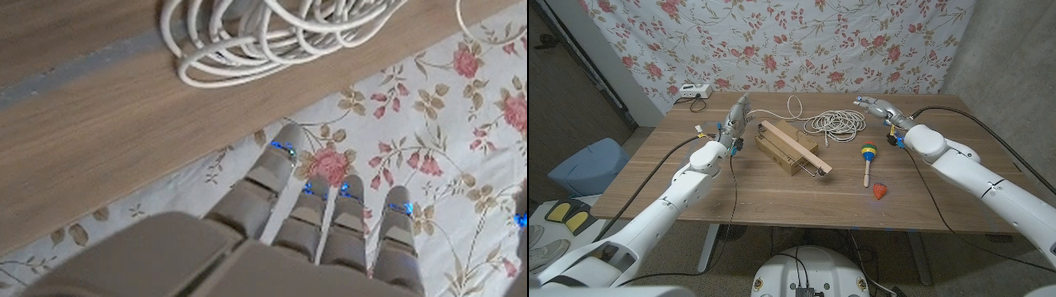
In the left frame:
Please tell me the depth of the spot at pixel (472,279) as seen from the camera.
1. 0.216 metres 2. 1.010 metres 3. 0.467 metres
3
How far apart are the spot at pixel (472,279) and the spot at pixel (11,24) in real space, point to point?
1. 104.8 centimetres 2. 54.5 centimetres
2
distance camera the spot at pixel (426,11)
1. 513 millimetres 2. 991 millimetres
1
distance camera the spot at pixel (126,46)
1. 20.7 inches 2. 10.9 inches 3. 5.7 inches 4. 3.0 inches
2
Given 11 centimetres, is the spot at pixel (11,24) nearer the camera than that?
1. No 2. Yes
1
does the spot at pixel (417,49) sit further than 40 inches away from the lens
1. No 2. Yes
1
